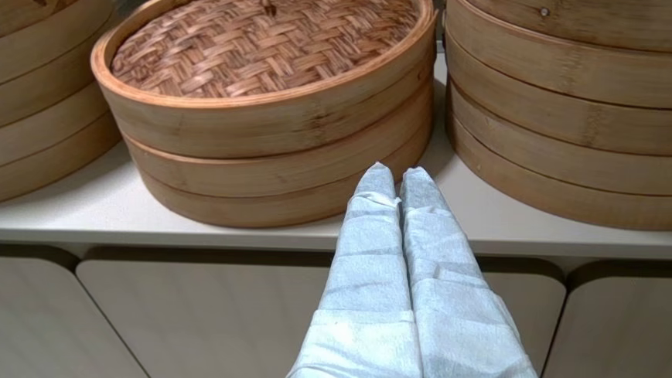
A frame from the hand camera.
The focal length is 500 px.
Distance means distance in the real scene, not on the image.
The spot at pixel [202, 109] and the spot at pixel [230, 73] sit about 4.7 cm from each other.
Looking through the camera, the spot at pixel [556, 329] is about 40.2 cm away.
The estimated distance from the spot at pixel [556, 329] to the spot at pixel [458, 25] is 25.5 cm.
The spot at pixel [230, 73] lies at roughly 36.1 cm from the camera.
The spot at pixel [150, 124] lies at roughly 35.2 cm from the camera.
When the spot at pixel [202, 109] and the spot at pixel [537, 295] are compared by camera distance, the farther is the spot at pixel [537, 295].
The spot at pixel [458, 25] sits 35.1 cm from the camera.
